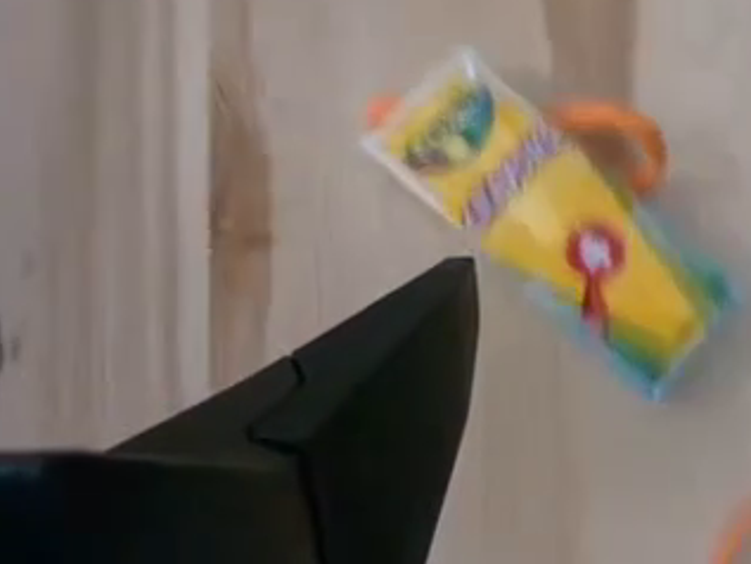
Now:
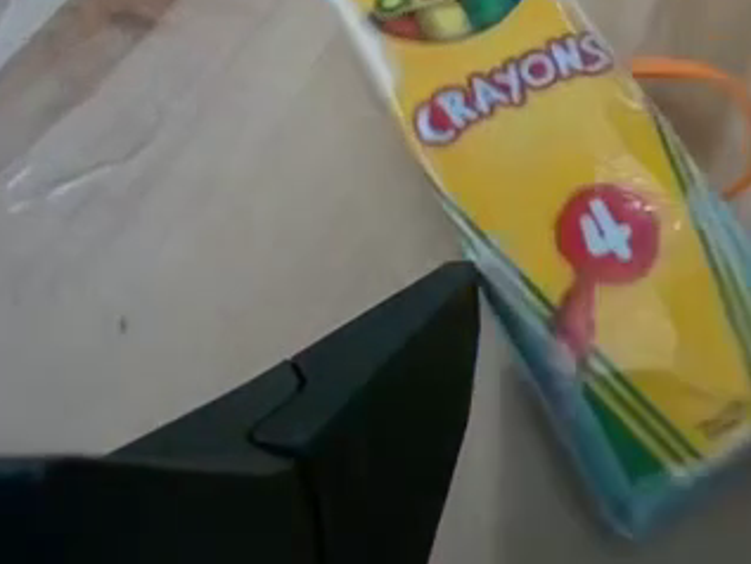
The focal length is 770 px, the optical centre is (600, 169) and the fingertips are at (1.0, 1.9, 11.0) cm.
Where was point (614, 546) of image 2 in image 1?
[651, 408]
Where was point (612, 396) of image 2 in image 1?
[627, 338]
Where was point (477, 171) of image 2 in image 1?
[510, 238]
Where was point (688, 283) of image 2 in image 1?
[646, 261]
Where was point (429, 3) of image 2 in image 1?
[441, 142]
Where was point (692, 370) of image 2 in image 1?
[663, 313]
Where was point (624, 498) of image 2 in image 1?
[647, 388]
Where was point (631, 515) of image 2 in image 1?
[653, 394]
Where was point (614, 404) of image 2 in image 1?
[630, 341]
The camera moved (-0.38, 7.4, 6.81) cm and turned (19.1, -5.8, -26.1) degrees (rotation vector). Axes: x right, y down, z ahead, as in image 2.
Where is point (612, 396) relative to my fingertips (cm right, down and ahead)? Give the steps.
Match in image 1: (627, 338)
Lens distortion: small
With the camera's turn undone = (627, 338) rotated by (-19.1, 5.8, 26.1) degrees = (560, 645)
Disparity in y = 645 - 396 = 249 px
Pixels from centre = 645 - 169 = 476 px
Depth = (focal length * move down - pixels from centre * move ahead) / disparity = (770 * 7.4 - 476 * 6.81) / 249 = (5698 - 3241.56) / 249 = 2456.44 / 249 = 9.9 cm
Right of the camera = (x - centre x) * depth / focal length = (612 - 600) * 9.9 / 770 = 0.2 cm
Down from the camera = (y - centre y) * depth / focal length = (396 - 169) * 9.9 / 770 = 2.9 cm
Offset = (right, down, depth) - fingertips = (0.2, 2.9, 9.9) - (1.0, 1.9, 11.0) = (-0.8, 1.0, -1.1) cm
Is that point where the fingertips would close? yes
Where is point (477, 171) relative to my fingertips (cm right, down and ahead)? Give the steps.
Match in image 1: (510, 238)
Lens distortion: small
With the camera's turn undone = (510, 238) rotated by (-19.1, 5.8, 26.1) degrees = (499, 470)
Disparity in y = 470 - 171 = 299 px
Pixels from centre = 470 - 169 = 301 px
Depth = (focal length * move down - pixels from centre * move ahead) / disparity = (770 * 7.4 - 301 * 6.81) / 299 = (5698 - 2049.81) / 299 = 3648.19 / 299 = 12.2 cm
Right of the camera = (x - centre x) * depth / focal length = (477 - 600) * 12.2 / 770 = -1.9 cm
Down from the camera = (y - centre y) * depth / focal length = (171 - 169) * 12.2 / 770 = 0.0 cm
Offset = (right, down, depth) - fingertips = (-1.9, 0.0, 12.2) - (1.0, 1.9, 11.0) = (-2.9, -1.9, 1.2) cm
Is that point where the fingertips would close? no
